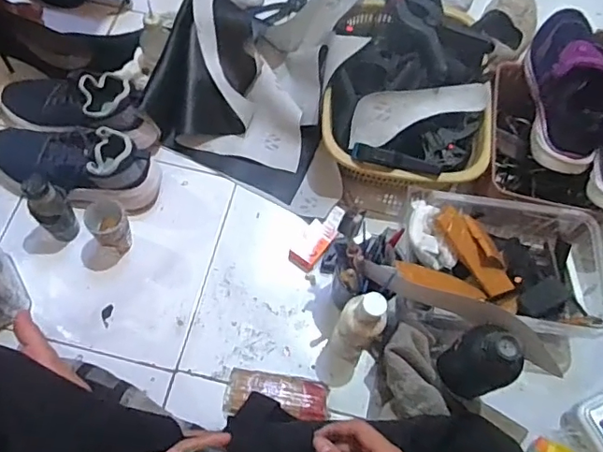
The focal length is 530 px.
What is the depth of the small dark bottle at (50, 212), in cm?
70.4
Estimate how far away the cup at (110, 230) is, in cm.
71.2
